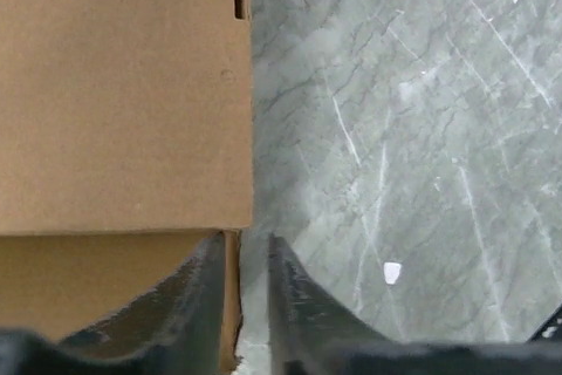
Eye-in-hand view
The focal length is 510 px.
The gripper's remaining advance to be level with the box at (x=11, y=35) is 2.9 cm.
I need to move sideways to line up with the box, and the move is 6.0 cm left.
